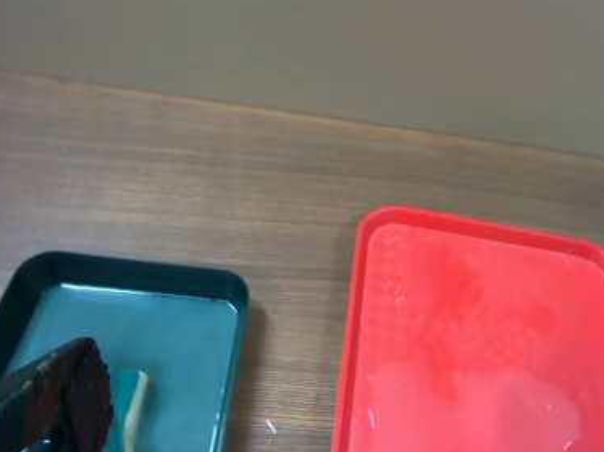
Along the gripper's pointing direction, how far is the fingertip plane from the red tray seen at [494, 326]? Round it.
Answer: 13 in
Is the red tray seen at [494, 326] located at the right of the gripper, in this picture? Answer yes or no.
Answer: Yes
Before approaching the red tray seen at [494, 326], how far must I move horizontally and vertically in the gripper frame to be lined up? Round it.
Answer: Right: 5 in / down: 11 in
